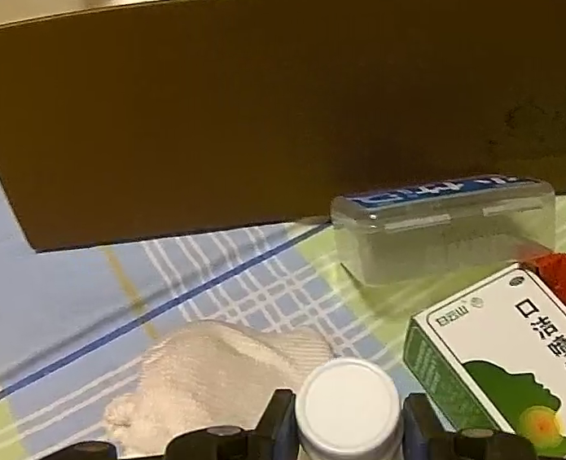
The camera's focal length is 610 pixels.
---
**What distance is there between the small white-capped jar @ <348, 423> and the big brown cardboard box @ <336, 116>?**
Close to 13.9cm.

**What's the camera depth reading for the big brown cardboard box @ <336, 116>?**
Roughly 23.6cm.

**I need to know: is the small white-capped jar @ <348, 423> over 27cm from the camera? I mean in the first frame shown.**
nope

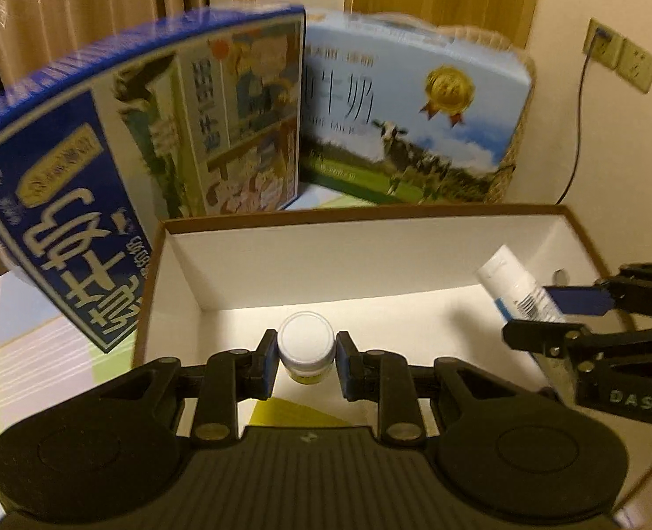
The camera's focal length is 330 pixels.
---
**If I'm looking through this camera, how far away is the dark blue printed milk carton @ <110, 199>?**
That's 18.0cm.

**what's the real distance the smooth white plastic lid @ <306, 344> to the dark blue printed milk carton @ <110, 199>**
Best guess: 16.1cm.

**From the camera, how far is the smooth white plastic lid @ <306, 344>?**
Roughly 13.2cm from the viewpoint.

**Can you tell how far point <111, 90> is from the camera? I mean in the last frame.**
It's roughly 13.7cm from the lens.

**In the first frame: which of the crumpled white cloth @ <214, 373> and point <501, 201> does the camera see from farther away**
point <501, 201>

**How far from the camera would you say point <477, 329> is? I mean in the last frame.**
Estimated at 29.4cm.

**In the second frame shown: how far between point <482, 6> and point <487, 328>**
That's roughly 54.6cm.

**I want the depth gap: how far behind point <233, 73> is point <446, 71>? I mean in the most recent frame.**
3.6cm, approximately.

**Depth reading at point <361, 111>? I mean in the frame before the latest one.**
About 23.6cm from the camera.

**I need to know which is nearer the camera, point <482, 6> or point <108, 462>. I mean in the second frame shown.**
Going with point <108, 462>.

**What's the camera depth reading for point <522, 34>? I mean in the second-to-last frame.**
It's about 21.4cm away.

